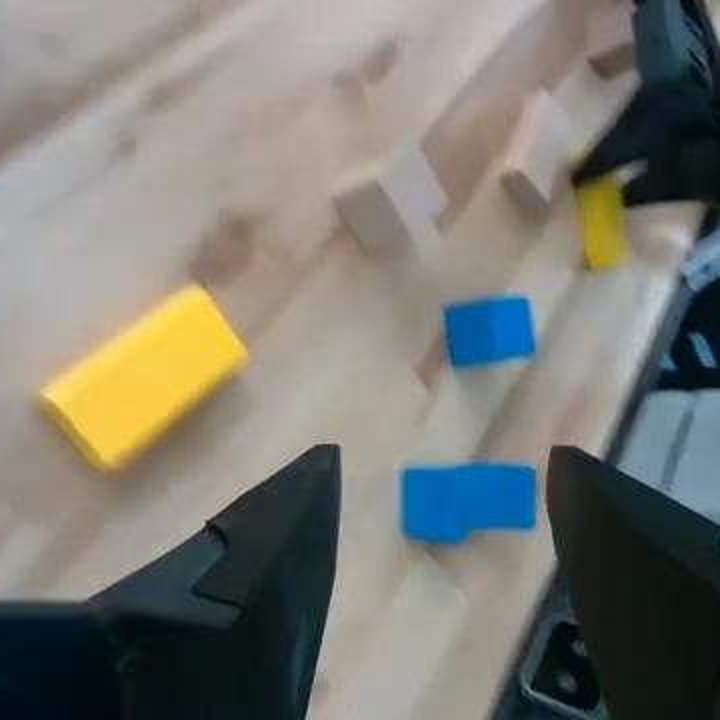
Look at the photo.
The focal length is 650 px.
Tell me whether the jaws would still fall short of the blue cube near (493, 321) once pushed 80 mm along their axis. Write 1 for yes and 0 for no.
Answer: 1
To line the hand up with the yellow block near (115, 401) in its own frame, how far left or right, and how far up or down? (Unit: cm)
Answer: 9.6 cm left / 2.2 cm down
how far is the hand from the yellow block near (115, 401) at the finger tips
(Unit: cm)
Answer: 13.0 cm
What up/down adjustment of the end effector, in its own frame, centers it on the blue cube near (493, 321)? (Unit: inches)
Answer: 1.1 in down
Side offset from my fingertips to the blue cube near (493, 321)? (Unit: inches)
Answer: 1.3 in right
